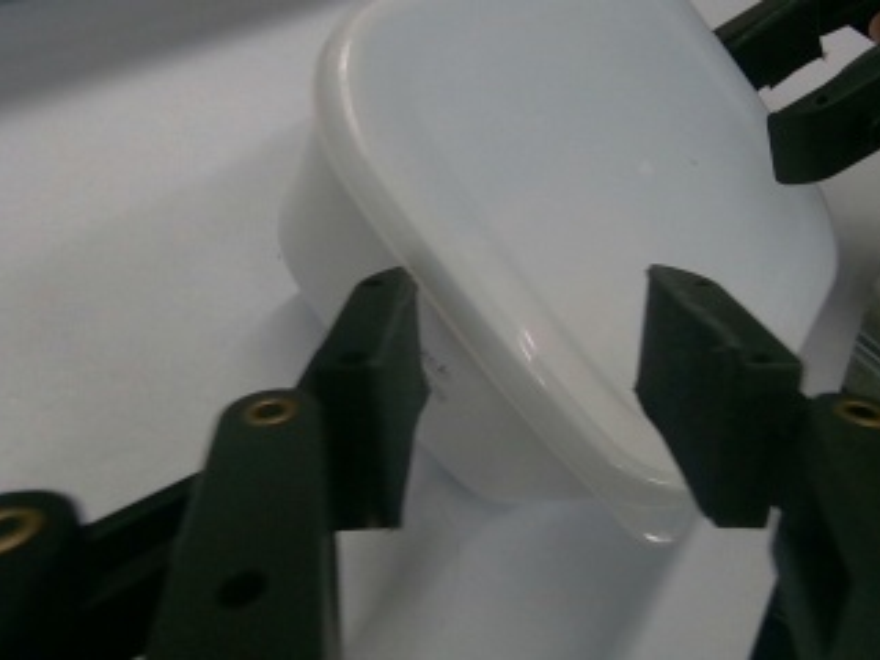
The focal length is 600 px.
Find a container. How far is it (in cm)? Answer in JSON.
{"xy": [537, 158], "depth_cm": 14.5}
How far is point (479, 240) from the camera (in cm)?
11.7
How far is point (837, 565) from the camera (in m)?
0.060
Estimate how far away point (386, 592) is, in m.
0.139
